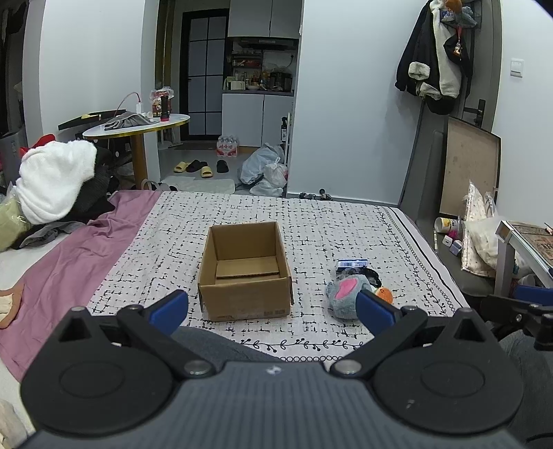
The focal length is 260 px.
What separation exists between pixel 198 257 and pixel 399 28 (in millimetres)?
1847

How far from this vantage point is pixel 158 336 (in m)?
0.07

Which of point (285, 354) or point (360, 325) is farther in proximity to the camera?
point (360, 325)

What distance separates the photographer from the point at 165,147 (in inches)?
120.99

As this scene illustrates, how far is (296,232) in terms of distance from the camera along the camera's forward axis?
750 mm

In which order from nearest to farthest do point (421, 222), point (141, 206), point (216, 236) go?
point (216, 236)
point (141, 206)
point (421, 222)

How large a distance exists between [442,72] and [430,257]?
108.2cm

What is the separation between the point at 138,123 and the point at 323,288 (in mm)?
999

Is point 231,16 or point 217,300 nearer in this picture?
point 217,300

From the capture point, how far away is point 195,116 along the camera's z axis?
126.07 inches

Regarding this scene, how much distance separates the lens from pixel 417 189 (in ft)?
5.27

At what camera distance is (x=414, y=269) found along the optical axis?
623mm

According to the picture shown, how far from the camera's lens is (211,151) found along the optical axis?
2937 mm

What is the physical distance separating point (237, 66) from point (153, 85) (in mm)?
1497

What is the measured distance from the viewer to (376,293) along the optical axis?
0.49m

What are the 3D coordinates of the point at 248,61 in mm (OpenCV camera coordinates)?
(-301, -2137, 2725)

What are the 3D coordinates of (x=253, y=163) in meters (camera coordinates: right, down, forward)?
(-0.150, -0.543, 2.012)

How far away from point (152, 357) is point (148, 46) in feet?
7.14

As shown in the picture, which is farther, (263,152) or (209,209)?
(263,152)

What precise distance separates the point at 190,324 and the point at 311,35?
1.72 metres

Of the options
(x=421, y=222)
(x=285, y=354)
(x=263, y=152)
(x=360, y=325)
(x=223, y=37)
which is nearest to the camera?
(x=285, y=354)

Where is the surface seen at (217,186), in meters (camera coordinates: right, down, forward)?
(-0.456, -0.368, 2.068)

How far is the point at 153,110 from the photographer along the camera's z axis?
3.818 ft
